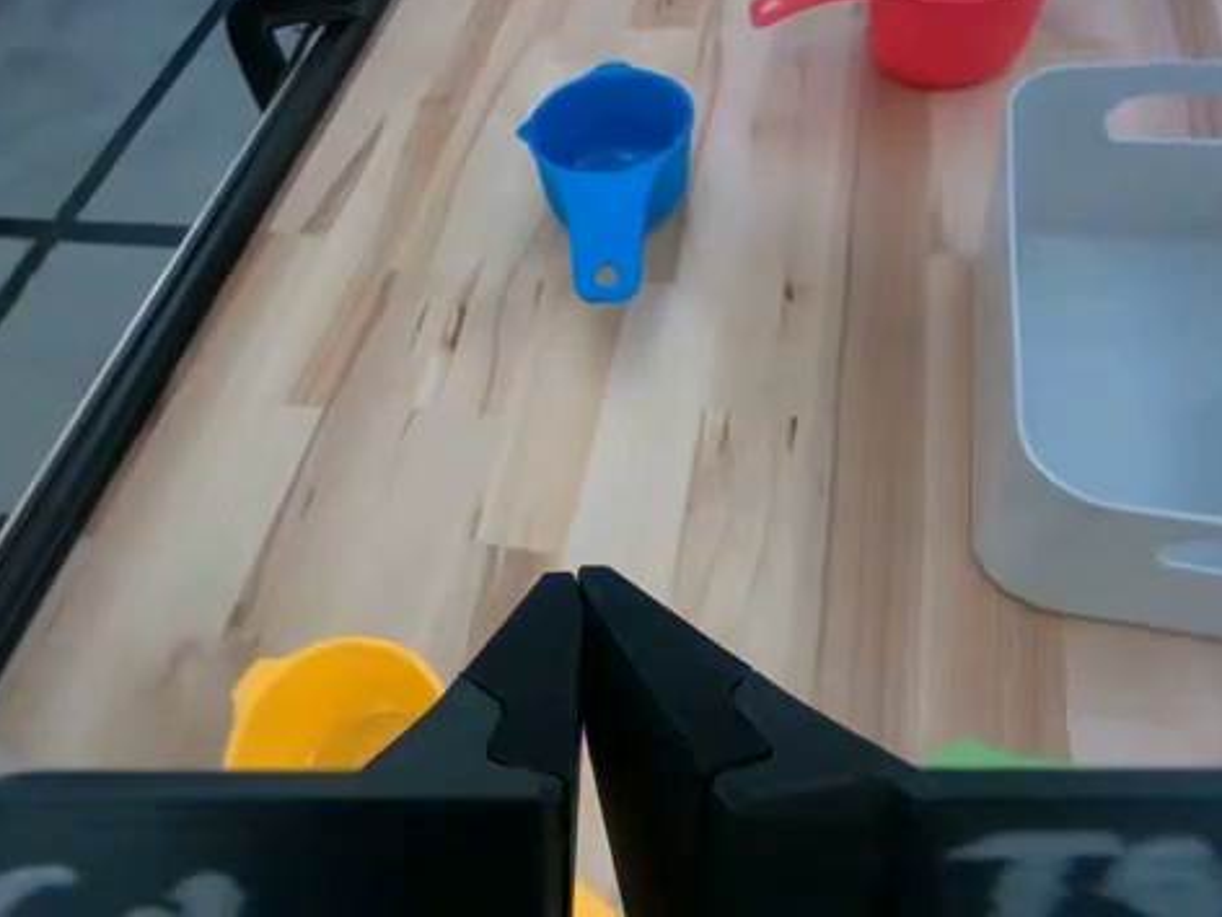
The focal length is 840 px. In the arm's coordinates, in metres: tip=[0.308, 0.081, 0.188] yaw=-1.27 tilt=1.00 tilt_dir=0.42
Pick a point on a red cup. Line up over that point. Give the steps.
Red cup: pixel (948, 32)
Spot straight below the gripper: (647, 882)
Error right in the picture ~ 0.189 m
Error up in the picture ~ 0.361 m
Picture right, in the arm's axes = (cos(yaw), sin(yaw)) = (cos(-1.27), sin(-1.27)) = (0.296, -0.955)
Picture up, in the arm's axes = (-sin(yaw), cos(yaw)) = (0.955, 0.296)
Move = error right * picture right + error up * picture up = 0.189 * (0.296, -0.955) + 0.361 * (0.955, 0.296) = (0.401, -0.074) m
Goal = tip + move = (0.308, 0.081) + (0.401, -0.074) = (0.709, 0.007) m
Distance to move = sqrt(0.401**2 + (-0.074)**2) = 0.408 m
Lined up before moving (within 0.02 m)? 0.408 >= 0.02, so no
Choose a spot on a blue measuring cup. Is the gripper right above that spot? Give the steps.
Blue measuring cup: pixel (604, 130)
Spot straight below the gripper: (647, 882)
Error right in the picture ~ 0.018 m (as if seen from straight overhead; perspective puts the point's pixel left of the landing spot)
Error up in the picture ~ 0.351 m
Picture right, in the arm's axes = (cos(yaw), sin(yaw)) = (cos(-1.27), sin(-1.27)) = (0.296, -0.955)
Picture up, in the arm's axes = (-sin(yaw), cos(yaw)) = (0.955, 0.296)
Move = error right * picture right + error up * picture up = 0.018 * (0.296, -0.955) + 0.351 * (0.955, 0.296) = (0.341, 0.087) m
Goal = tip + move = (0.308, 0.081) + (0.341, 0.087) = (0.649, 0.168) m
Distance to move = sqrt(0.341**2 + 0.087**2) = 0.352 m
Lined up (within 0.02 m)? 0.352 >= 0.02, so no
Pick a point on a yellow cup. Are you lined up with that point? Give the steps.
Yellow cup: pixel (327, 700)
Spot straight below the gripper: (647, 882)
Error right in the picture ~ -0.101 m
Error up in the picture ~ 0.055 m
Picture right, in the arm's axes = (cos(yaw), sin(yaw)) = (cos(-1.27), sin(-1.27)) = (0.296, -0.955)
Picture up, in the arm's axes = (-sin(yaw), cos(yaw)) = (0.955, 0.296)
Move = error right * picture right + error up * picture up = -0.101 * (0.296, -0.955) + 0.055 * (0.955, 0.296) = (0.023, 0.113) m
Goal = tip + move = (0.308, 0.081) + (0.023, 0.113) = (0.331, 0.194) m
Distance to move = sqrt(0.023**2 + 0.113**2) = 0.115 m
Lined up (within 0.02 m)? 0.115 >= 0.02, so no
